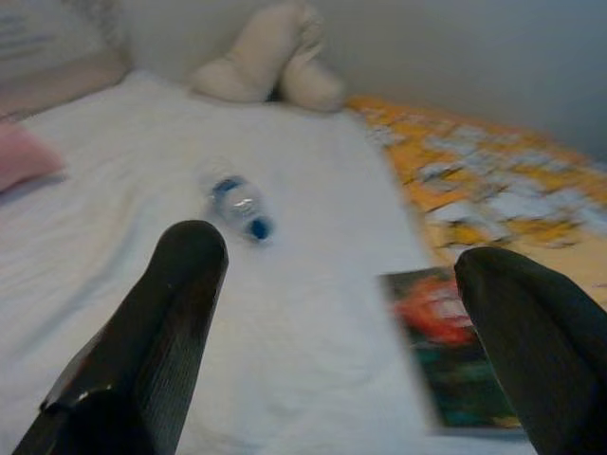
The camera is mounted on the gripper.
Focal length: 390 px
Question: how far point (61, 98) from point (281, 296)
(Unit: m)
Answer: ~0.811 m

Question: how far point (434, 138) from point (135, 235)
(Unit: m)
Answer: ~0.921 m

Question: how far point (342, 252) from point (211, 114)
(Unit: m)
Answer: ~0.651 m

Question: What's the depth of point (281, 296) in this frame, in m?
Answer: ~0.433 m

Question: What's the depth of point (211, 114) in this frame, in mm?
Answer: ~1004 mm

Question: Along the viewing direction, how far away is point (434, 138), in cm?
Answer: ~113.1 cm

